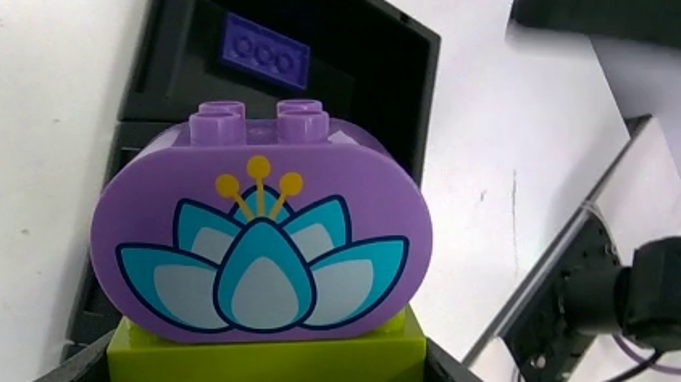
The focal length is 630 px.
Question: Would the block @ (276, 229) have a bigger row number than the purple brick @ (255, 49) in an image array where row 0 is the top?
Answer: yes

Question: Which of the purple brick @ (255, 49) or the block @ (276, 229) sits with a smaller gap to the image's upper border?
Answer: the purple brick

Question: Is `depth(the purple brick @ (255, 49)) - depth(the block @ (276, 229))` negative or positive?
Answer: positive

